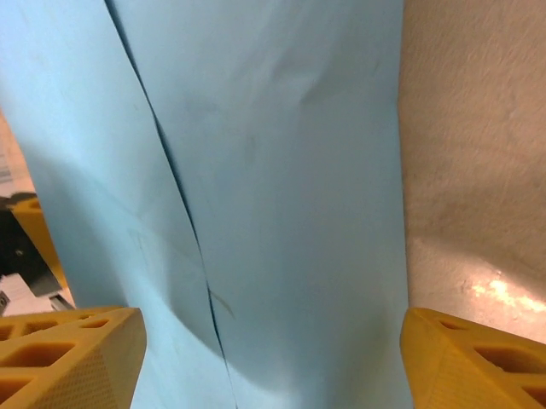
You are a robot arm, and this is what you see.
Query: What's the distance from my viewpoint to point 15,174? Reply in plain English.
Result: In camera coordinates, point 15,174 has a depth of 529 millimeters.
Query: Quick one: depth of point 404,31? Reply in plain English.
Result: The distance between the camera and point 404,31 comes out to 99 millimeters.
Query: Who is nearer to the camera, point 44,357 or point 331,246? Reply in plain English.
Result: Of point 331,246 and point 44,357, the one nearer the lens is point 44,357.
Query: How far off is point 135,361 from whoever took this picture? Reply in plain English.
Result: The photo places point 135,361 at a depth of 89 millimeters.
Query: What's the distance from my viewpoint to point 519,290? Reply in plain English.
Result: The estimated depth of point 519,290 from the camera is 99 millimeters.
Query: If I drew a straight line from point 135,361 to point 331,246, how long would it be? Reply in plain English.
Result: A straight line from point 135,361 to point 331,246 would be 63 millimeters long.
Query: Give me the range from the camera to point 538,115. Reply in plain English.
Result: Measured from the camera, point 538,115 is 85 millimeters away.
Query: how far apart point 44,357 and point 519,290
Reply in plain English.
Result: The distance of point 44,357 from point 519,290 is about 127 millimeters.
